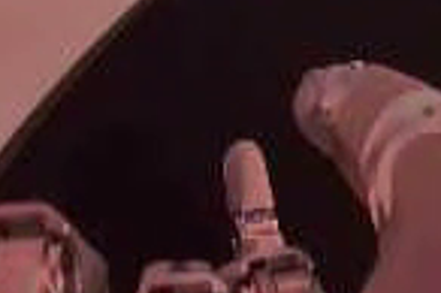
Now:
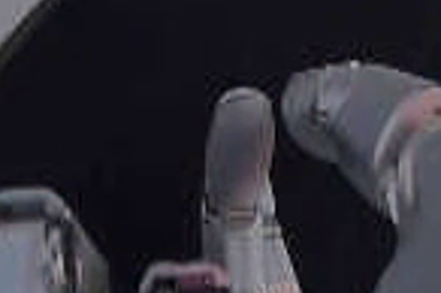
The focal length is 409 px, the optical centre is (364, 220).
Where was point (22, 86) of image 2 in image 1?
[69, 130]
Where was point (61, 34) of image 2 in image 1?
[106, 82]
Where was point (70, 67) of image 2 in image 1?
[115, 113]
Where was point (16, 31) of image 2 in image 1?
[65, 79]
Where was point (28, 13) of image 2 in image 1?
[76, 62]
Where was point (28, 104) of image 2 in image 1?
[75, 147]
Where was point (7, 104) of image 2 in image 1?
[55, 146]
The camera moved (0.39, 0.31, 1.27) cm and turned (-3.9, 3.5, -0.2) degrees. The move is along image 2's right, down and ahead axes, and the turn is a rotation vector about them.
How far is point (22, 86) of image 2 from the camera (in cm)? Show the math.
Same point in image 1: (69, 130)
Lens distortion: too large to triangulate
Depth ~ 17.4 cm
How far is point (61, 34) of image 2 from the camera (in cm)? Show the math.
Same point in image 1: (106, 82)
Lens distortion: too large to triangulate
Depth ~ 18.8 cm
